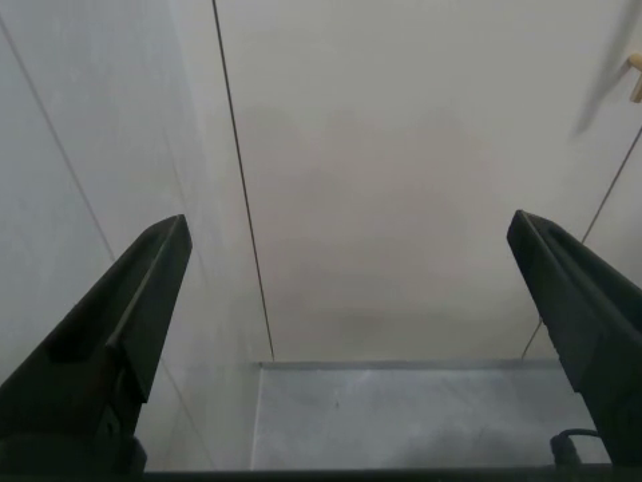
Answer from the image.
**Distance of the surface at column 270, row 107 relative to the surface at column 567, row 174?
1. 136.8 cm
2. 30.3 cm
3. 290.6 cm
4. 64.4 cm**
2

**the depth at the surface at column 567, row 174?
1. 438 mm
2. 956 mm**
1

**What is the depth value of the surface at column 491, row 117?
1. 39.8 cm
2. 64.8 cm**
1

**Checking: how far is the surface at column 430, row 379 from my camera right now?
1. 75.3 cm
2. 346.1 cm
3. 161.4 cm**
1

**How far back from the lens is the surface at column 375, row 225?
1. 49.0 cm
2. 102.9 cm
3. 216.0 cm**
1

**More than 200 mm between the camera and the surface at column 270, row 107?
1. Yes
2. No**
1

